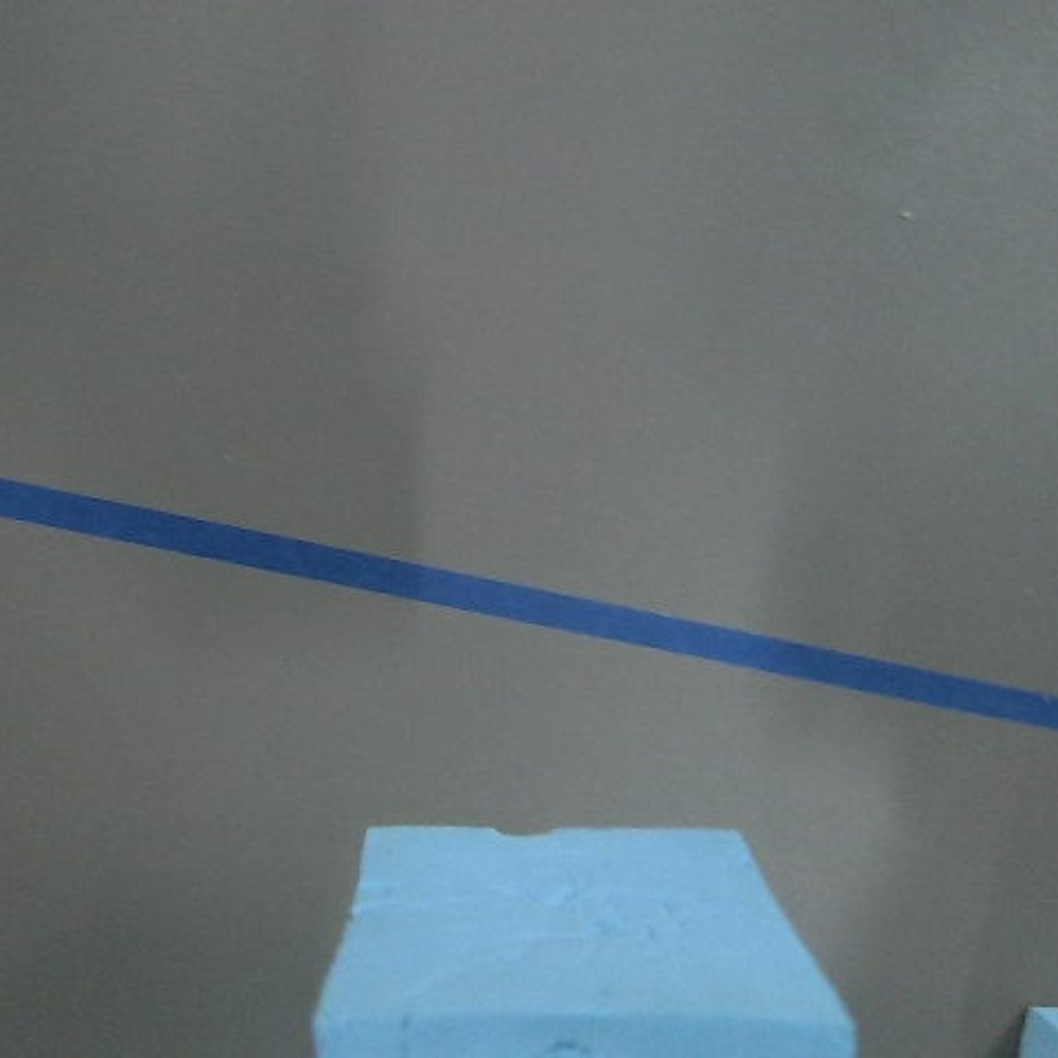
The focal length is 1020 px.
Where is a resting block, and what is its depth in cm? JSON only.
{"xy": [563, 942], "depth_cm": 11.9}
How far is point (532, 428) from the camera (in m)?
0.281
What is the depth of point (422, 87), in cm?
26.9
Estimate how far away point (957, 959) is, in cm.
31.1
